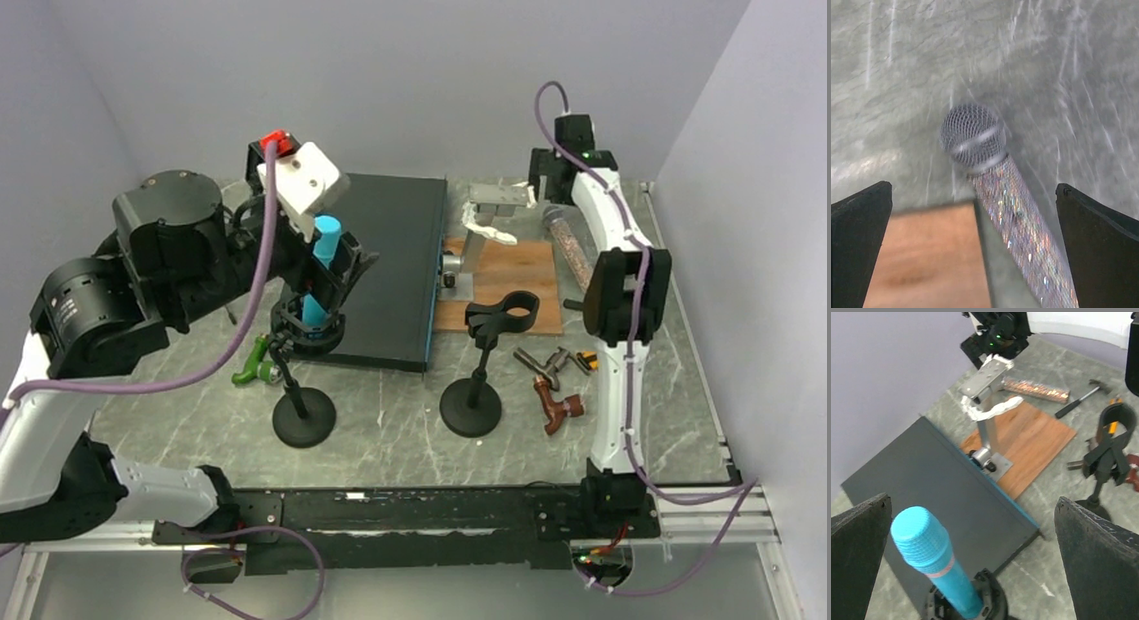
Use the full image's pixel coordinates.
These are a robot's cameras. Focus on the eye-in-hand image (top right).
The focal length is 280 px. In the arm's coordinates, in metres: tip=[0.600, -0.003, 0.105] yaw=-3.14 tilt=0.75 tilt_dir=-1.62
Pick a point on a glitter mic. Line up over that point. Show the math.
Glitter mic: at (1008, 192)
Where the gripper would land: (972, 168)
Offset right in the picture ≈ 0.029 m
Offset up in the picture ≈ -0.021 m
Picture right, in the arm's axes = (cos(yaw), sin(yaw)) = (cos(-3.14), sin(-3.14)) = (-1.000, -0.002)
Picture up, in the arm's axes = (-sin(yaw), cos(yaw)) = (0.002, -1.000)
Move = offset right × picture right + offset up × picture up = 0.029 × (-1.000, -0.002) + (-0.021) × (0.002, -1.000) = (-0.029, 0.021) m
Goal = tip + move = (0.600, -0.003) + (-0.029, 0.021) = (0.571, 0.018) m
Length of the move = √((-0.029)² + 0.021²) = 0.036 m
Lined up already (within 0.02 m)? 0.036 ≥ 0.02, so no
